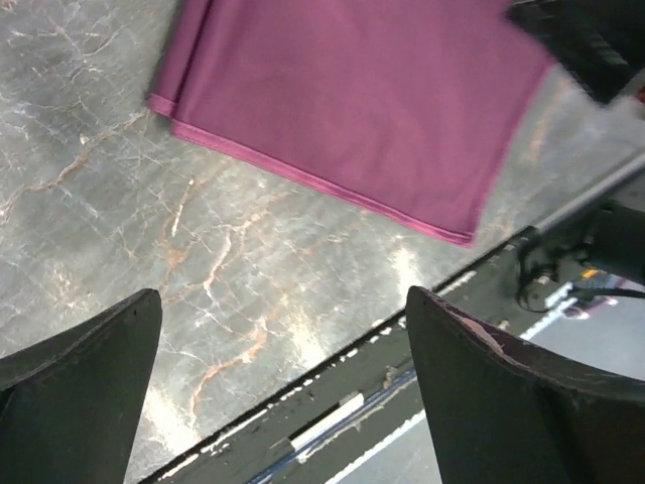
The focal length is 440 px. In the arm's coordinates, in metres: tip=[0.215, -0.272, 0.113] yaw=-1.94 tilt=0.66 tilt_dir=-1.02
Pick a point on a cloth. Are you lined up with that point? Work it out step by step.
Cloth: at (364, 95)
Where the gripper would land if it went straight down: (197, 211)
Offset right in the image ≈ 0.106 m
Offset up in the image ≈ 0.059 m
Image right, in the arm's axes = (cos(yaw), sin(yaw)) = (cos(-1.94), sin(-1.94)) = (-0.361, -0.933)
Image up, in the arm's axes = (-sin(yaw), cos(yaw)) = (0.933, -0.361)
Move = offset right · image right + offset up · image up = 0.106 · (-0.361, -0.933) + 0.059 · (0.933, -0.361) = (0.017, -0.120) m
Goal = tip + move = (0.215, -0.272) + (0.017, -0.120) = (0.232, -0.392) m
Distance to move = √(0.017² + (-0.120)²) = 0.121 m
Lined up (within 0.02 m)? 0.121 ≥ 0.02, so no
